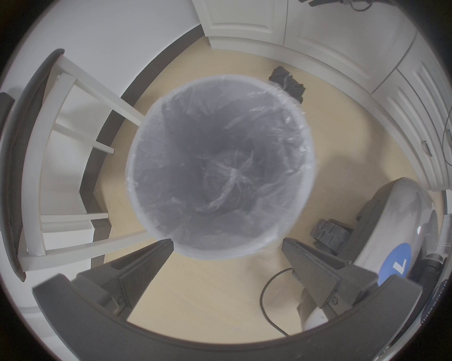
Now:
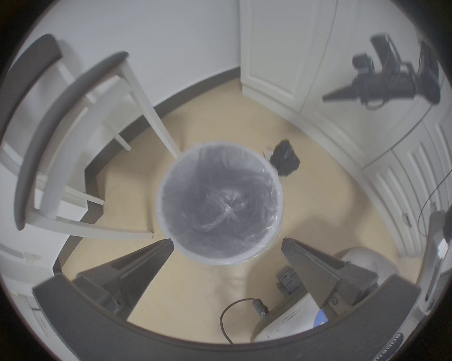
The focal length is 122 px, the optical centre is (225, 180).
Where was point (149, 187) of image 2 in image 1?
hidden
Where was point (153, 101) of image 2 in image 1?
[119, 91]
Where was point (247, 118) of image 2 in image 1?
[225, 69]
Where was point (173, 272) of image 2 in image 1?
[197, 260]
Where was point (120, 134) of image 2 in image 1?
[98, 140]
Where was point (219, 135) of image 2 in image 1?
hidden
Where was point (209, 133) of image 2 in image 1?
hidden
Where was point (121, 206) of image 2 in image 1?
[125, 210]
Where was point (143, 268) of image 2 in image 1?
on the gripper
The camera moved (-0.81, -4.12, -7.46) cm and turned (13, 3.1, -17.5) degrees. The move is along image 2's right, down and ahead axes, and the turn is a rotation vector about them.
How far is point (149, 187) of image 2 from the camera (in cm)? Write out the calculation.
Match in image 1: hidden, so can't triangulate
Estimated depth ≈ 47.9 cm
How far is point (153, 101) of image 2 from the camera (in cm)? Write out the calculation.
Match in image 1: (119, 91)
Lens distortion: too large to triangulate
Estimated depth ≈ 54.8 cm
